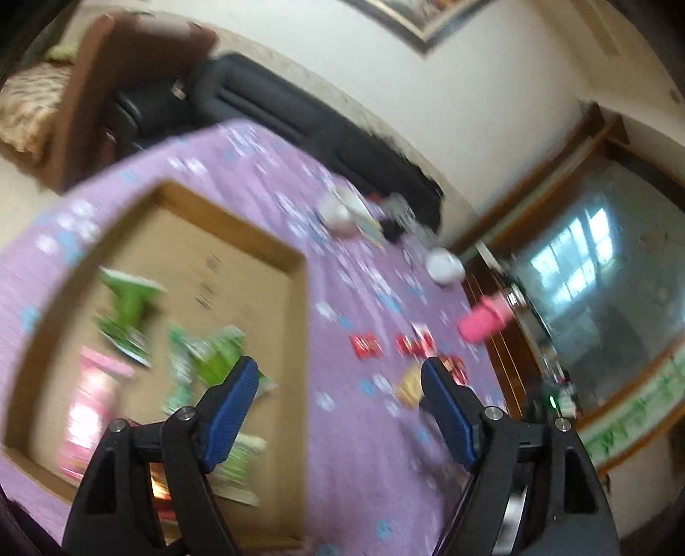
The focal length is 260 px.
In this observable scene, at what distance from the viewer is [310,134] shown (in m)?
1.275

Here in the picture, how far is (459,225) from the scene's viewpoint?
6.321ft

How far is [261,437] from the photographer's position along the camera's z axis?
178mm

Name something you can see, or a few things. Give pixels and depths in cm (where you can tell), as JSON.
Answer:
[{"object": "brown armchair", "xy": [106, 89]}, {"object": "black sofa", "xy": [273, 115], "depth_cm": 119.4}, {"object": "pink packet", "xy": [92, 410]}, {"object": "shallow cardboard box", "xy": [300, 273], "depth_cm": 30.7}, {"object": "purple flowered tablecloth", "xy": [354, 428], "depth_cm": 24.6}, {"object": "white mug", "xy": [338, 212], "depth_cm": 43.3}]

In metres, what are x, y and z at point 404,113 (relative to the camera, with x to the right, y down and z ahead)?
(0.422, -1.140, 1.398)

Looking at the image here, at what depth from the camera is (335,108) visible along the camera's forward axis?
1381 millimetres

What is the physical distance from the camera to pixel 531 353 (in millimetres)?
915

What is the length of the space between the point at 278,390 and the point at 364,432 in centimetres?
10.6

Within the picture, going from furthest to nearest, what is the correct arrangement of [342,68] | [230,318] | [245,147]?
[342,68], [245,147], [230,318]

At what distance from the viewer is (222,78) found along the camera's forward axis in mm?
1007

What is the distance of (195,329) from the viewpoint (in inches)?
7.74

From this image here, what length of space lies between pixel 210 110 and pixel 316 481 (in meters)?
1.542

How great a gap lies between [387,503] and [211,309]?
0.261m

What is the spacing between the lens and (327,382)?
264mm

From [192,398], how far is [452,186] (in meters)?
2.010

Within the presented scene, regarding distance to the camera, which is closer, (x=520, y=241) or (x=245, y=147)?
(x=245, y=147)

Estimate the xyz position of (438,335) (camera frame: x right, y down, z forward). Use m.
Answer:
(0.203, 0.096, 0.510)

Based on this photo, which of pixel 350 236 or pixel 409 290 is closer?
pixel 350 236
